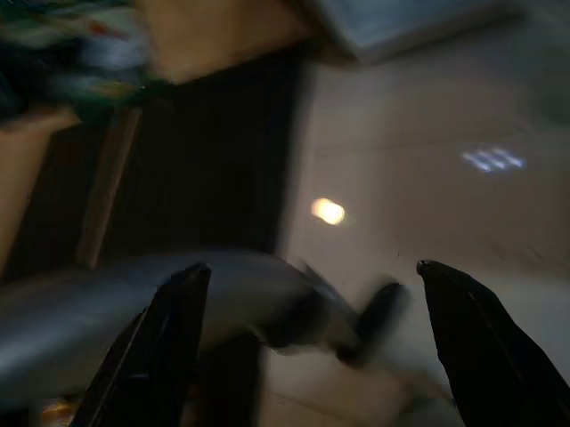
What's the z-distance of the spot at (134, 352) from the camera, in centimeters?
7.4
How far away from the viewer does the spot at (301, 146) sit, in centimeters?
79.4
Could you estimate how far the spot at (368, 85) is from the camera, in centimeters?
77.7
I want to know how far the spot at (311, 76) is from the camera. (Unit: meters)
0.843
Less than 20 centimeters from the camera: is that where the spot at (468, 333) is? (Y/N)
Y
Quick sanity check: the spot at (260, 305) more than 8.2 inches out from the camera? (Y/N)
Y
